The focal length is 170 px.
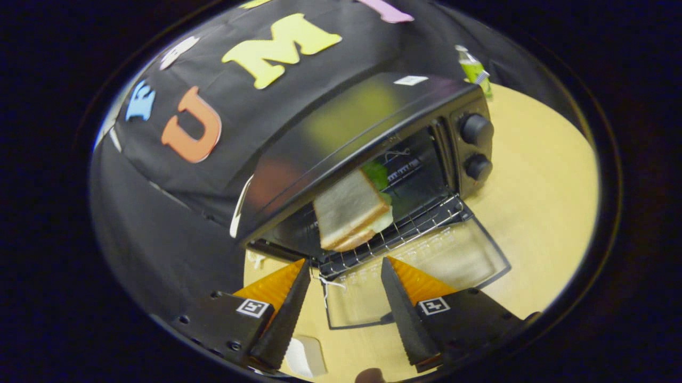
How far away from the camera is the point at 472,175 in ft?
0.56

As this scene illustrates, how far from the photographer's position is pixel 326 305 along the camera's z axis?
246 millimetres

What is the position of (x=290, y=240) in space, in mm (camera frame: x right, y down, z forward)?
(-83, 80, 241)

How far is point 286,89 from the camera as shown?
0.43m

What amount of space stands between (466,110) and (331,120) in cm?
16.7

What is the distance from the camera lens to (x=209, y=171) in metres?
0.52

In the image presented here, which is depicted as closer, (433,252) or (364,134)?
(364,134)

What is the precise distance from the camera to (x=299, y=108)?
1.572ft

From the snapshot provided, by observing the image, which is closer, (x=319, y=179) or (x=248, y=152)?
(x=319, y=179)

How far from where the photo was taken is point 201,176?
1.699ft

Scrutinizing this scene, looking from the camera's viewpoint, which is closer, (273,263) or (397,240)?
(397,240)

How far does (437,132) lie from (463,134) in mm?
31

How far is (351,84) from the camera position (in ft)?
1.49

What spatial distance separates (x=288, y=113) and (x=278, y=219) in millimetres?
483

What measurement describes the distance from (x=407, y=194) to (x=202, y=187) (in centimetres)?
77.2

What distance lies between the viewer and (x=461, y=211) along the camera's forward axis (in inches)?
7.73

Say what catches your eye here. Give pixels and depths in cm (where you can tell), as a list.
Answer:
- light wooden table (537,202)
- green bottle (473,69)
- black toaster oven (351,133): 14.9 cm

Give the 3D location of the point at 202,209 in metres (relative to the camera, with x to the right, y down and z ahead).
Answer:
(-0.685, 0.088, 0.596)
